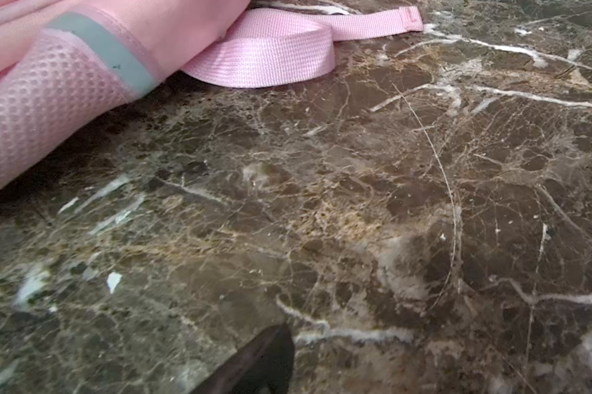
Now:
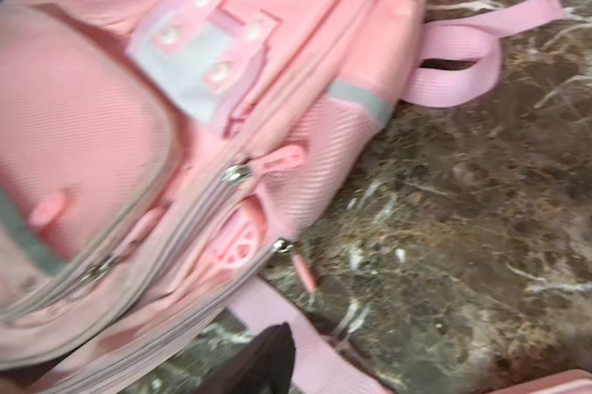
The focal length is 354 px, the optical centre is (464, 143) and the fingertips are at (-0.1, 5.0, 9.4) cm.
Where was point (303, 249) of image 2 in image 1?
out of view
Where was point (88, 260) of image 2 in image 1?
out of view
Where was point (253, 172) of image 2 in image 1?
out of view
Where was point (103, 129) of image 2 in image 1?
out of view
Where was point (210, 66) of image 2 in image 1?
out of view
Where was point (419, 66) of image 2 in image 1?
[226, 41]
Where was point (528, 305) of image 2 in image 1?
[292, 364]
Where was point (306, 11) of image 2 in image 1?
out of view
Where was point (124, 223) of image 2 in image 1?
out of view
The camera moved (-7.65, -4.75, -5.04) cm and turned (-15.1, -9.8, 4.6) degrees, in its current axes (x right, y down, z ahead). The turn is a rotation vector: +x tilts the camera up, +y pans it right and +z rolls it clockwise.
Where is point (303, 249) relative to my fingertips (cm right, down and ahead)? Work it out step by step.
In image 1: out of view, so can't triangulate
Estimated depth ≈ 23.9 cm
Right of the camera ≈ -10.9 cm
Down from the camera ≈ 6.7 cm
Offset = (right, down, depth) - fingertips = (-10.9, 6.7, 23.9) - (-0.1, 5.0, 9.4) = (-10.8, 1.7, 14.5) cm
Would closing now pinch that exact spot? no
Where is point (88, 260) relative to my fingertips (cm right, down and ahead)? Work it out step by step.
In image 1: out of view, so can't triangulate
Estimated depth ≈ 19.4 cm
Right of the camera ≈ -20.8 cm
Down from the camera ≈ 6.0 cm
Offset = (right, down, depth) - fingertips = (-20.8, 6.0, 19.4) - (-0.1, 5.0, 9.4) = (-20.7, 1.0, 10.0) cm
Would closing now pinch that exact spot? no
